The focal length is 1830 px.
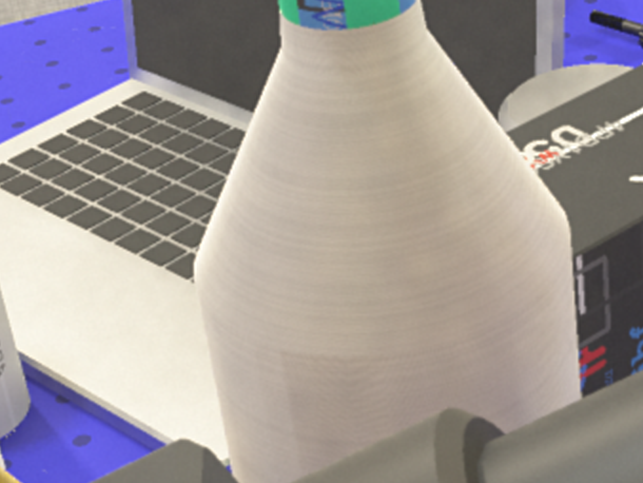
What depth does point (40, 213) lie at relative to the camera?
2.998 ft

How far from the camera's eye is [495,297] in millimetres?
394

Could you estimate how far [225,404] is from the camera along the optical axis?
429 mm

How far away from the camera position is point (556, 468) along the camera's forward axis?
25.3cm

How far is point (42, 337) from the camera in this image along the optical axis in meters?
0.819

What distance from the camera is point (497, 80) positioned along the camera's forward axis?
2.688 ft

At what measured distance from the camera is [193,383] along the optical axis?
77.4 centimetres
